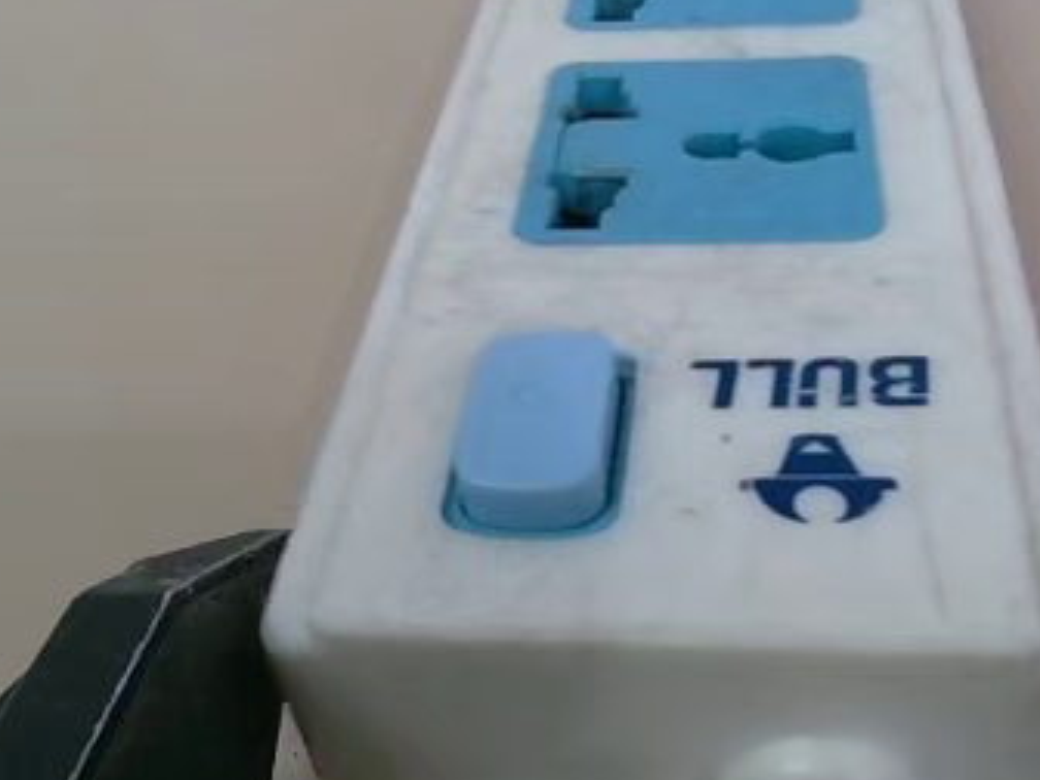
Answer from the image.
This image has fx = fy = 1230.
Give your best guess for how wide the blue switch is. (in metres) Roughly is fine. Answer: ~0.01 m
Roughly how far is the power strip at (688, 540) from the blue switch at (537, 468) in the actual scene in metres? Roughly is fine. Answer: ~0.01 m
Please tell me the depth of the blue switch as seen from the camera. (in metres) Roughly is fine. Answer: ~0.09 m
From where this photo was taken, how far away is the power strip in metres? Roughly is fine. Answer: ~0.08 m
